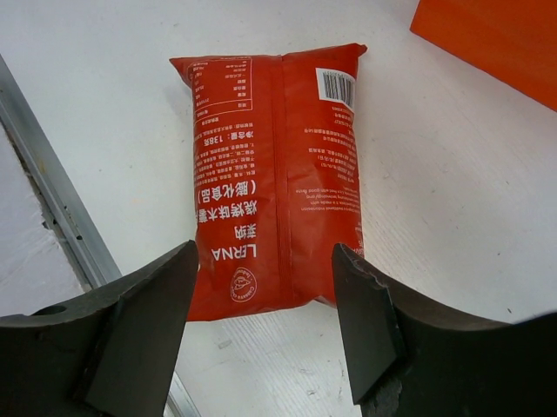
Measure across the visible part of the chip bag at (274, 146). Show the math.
Actual span ≈ 21.1 cm
Opposite edges: (268, 55), (285, 307)
Span in pixels = sqrt((285 - 268)^2 + (307 - 55)^2) = 253 px
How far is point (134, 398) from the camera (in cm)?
8.7
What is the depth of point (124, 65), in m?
0.399
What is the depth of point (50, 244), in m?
0.375
